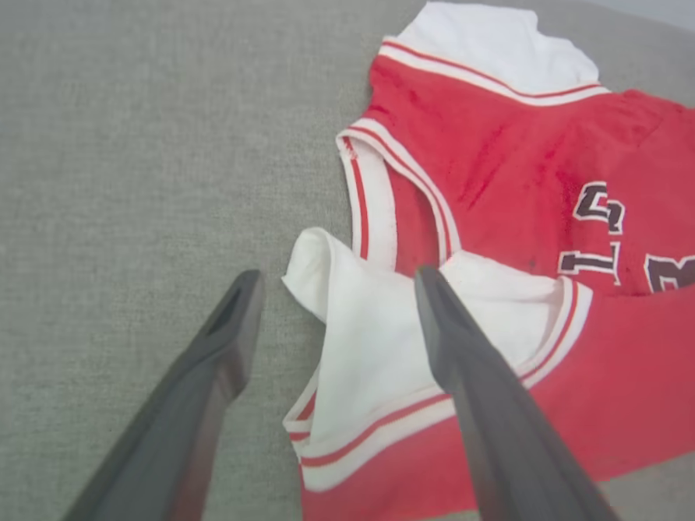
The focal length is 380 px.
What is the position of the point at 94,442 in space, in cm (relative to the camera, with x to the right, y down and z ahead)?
(-9.9, 7.2, 15.2)

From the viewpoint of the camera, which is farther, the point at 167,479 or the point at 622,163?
the point at 622,163

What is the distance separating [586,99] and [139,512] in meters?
0.324

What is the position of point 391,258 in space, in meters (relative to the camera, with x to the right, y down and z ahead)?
(0.022, -0.001, 0.195)

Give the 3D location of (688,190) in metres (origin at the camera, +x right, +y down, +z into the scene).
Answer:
(0.246, -0.050, 0.260)

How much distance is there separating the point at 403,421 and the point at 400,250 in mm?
81

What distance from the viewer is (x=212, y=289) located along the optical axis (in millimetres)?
178

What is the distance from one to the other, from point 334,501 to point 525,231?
0.162m

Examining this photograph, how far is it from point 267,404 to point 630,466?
187 mm

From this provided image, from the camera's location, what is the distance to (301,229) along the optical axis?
0.196 m

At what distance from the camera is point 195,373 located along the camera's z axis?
7.5 centimetres

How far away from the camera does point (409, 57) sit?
23.9 cm

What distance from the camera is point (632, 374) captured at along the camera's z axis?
0.640 feet

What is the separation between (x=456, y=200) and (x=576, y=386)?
0.369 ft

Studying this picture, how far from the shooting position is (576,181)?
8.83 inches

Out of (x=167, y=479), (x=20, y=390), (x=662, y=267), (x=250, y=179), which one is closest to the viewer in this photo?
(x=167, y=479)

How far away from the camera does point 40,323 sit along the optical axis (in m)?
0.161

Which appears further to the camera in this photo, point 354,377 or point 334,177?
point 334,177

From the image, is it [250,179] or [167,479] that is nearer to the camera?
[167,479]

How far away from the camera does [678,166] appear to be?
266 millimetres

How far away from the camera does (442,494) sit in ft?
0.546

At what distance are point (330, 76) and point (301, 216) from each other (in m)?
0.101

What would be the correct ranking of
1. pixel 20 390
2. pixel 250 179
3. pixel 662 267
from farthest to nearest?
pixel 662 267 → pixel 250 179 → pixel 20 390
